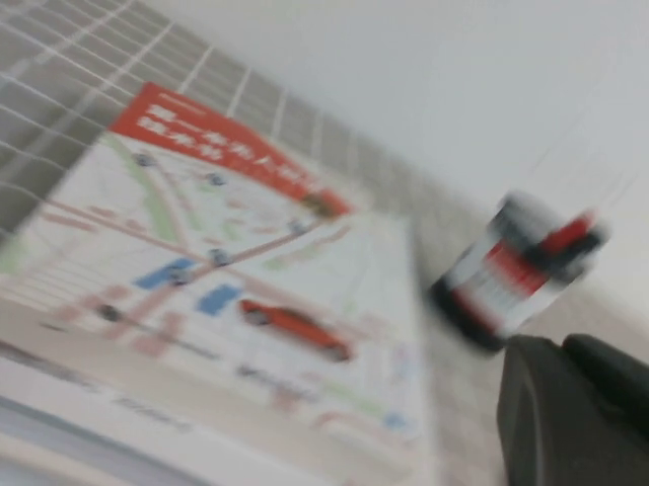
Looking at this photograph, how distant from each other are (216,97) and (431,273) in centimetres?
27.2

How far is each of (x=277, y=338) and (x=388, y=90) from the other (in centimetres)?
54.8

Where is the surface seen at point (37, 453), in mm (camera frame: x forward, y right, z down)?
(200, -91, 65)

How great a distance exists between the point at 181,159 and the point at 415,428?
0.19 meters

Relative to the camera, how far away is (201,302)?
25.6cm

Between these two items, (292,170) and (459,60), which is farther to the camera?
(459,60)

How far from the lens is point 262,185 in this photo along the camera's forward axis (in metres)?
0.36

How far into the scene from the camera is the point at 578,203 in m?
0.81

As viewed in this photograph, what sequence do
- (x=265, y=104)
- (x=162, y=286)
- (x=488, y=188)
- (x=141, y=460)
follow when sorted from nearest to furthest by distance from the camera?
1. (x=141, y=460)
2. (x=162, y=286)
3. (x=265, y=104)
4. (x=488, y=188)

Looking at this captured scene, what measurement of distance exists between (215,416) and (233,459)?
0.02m

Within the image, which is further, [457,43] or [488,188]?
[488,188]

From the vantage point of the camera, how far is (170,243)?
0.904ft

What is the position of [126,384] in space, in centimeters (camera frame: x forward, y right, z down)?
(22.0, -6.8, 4.7)

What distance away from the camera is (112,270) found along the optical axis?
0.796 feet

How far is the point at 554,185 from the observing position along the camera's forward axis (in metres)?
0.80

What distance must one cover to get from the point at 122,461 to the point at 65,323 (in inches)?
1.98

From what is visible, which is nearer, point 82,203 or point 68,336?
point 68,336

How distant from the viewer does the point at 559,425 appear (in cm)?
7.9

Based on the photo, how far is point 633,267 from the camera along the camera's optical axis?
845 millimetres

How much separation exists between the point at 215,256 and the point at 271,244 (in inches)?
1.63

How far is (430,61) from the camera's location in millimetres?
728

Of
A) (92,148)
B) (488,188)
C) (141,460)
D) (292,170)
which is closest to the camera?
(141,460)

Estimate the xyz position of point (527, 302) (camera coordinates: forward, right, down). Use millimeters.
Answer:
(484, 164, 40)
